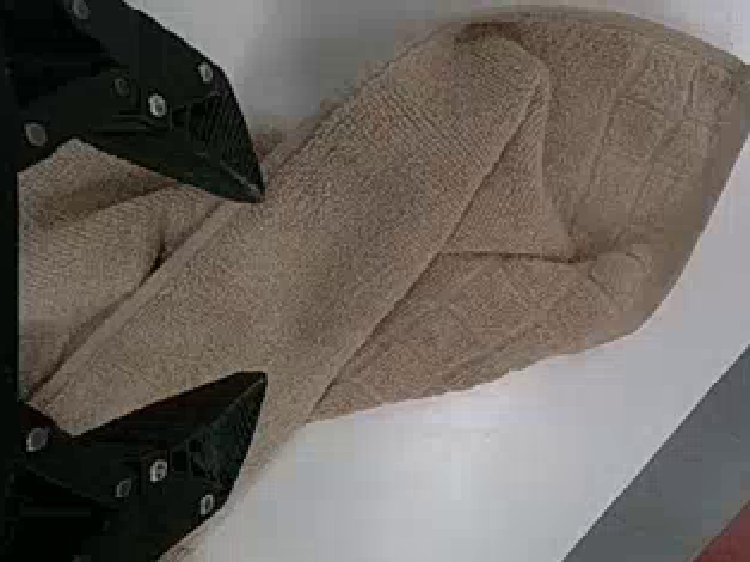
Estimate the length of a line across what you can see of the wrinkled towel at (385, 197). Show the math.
True span ≈ 13.9 cm
Edge pixels: (352, 92), (447, 390)
Span in pixels = √((447 − 352)² + (390 − 92)²) = 313 px
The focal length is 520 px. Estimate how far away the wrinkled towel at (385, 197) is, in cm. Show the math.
Depth = focal length × true span / span in pixels = 520 × 13.9 / 313 = 23.1 cm
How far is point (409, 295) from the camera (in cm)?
23.5
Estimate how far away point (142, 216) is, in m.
0.19
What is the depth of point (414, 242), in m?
0.21
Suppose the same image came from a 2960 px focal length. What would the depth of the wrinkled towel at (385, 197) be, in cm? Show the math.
Depth = focal length × true span / span in pixels = 2960 × 13.9 / 313 = 131.5 cm
